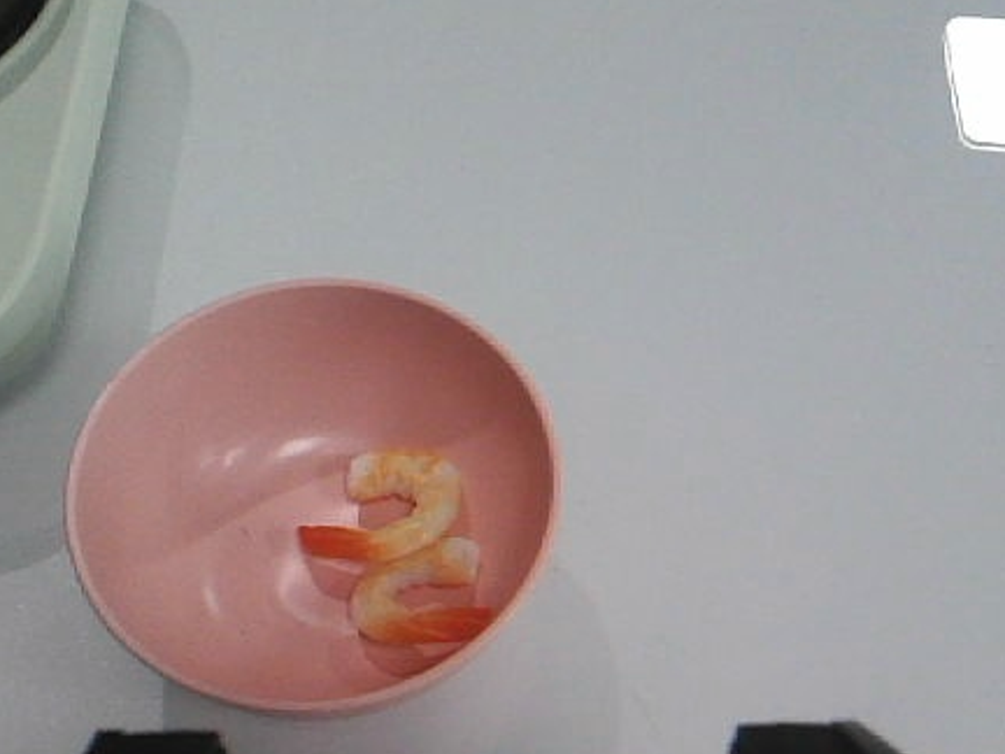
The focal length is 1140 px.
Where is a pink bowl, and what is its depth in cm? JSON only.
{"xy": [219, 443], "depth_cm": 36.1}
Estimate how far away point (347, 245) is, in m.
0.431
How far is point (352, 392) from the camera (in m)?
0.370
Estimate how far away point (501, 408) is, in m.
0.344
